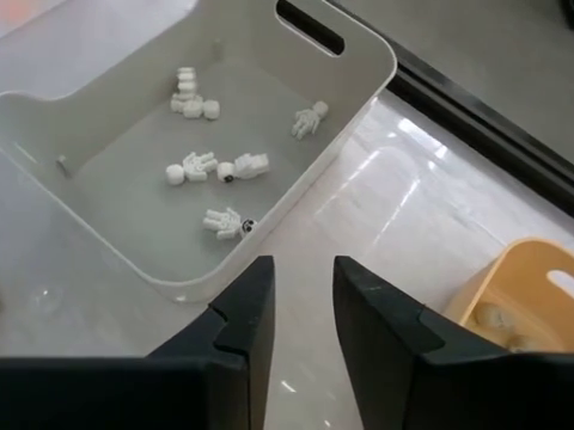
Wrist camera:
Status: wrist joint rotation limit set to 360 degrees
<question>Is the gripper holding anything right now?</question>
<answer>No, its fingers are open with nothing between them.</answer>
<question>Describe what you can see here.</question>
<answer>A shallow bin with several small white figures lying in it sits on a shiny pale surface. Part of an orange container shows at the right, and the dark fingers of a gripper reach in from the bottom.</answer>
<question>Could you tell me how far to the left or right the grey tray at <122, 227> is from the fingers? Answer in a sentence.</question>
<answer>Measured sideways from the fingers, the position of the grey tray at <122, 227> is 107 millimeters left.</answer>
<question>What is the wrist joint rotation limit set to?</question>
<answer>360 degrees</answer>
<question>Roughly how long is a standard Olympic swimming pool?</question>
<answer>An Olympic swimming pool is 50 metres long.</answer>
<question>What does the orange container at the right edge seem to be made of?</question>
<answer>Probably plastic</answer>
